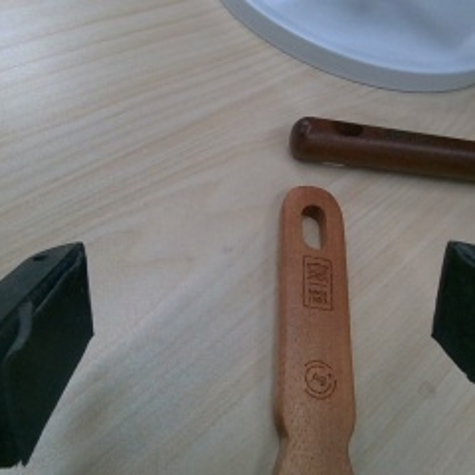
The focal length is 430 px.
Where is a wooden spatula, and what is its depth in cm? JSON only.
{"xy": [315, 327], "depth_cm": 14.4}
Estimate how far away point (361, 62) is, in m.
0.221
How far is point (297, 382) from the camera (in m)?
0.134
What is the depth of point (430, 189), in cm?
19.9
